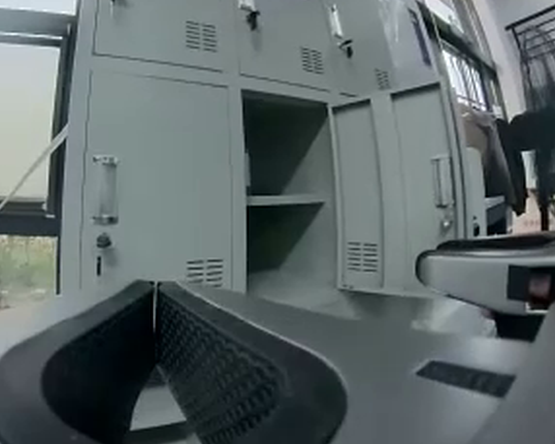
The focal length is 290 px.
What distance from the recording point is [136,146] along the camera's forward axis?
0.418 m

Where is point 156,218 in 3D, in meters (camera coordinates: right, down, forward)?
(-0.189, 0.000, 0.449)

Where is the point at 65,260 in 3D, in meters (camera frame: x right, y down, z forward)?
(-0.300, 0.076, 0.366)

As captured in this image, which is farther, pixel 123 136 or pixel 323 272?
pixel 323 272

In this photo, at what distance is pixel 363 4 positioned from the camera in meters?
0.818

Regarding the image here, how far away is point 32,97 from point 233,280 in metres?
1.139

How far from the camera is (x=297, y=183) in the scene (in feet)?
2.709

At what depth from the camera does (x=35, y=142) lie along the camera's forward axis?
89.8cm

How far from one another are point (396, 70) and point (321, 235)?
58.0 centimetres

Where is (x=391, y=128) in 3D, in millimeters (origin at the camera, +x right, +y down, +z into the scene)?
(246, -181, 627)

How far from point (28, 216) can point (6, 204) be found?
10.0cm

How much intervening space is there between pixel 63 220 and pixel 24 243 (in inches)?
34.21

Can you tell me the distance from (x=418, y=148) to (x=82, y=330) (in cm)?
66.4

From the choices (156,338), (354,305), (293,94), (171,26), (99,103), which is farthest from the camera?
(354,305)

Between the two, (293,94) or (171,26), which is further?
(293,94)

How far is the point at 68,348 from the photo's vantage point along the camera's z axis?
0.202ft

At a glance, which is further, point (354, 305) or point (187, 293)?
point (354, 305)

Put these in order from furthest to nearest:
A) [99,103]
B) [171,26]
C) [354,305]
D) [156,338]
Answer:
[354,305], [171,26], [99,103], [156,338]

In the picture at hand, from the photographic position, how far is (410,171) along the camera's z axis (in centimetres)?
62.7

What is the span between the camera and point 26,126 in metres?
0.858

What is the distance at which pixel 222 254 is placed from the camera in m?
0.529

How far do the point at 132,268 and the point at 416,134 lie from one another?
1.943ft

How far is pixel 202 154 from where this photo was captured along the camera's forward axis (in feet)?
1.618
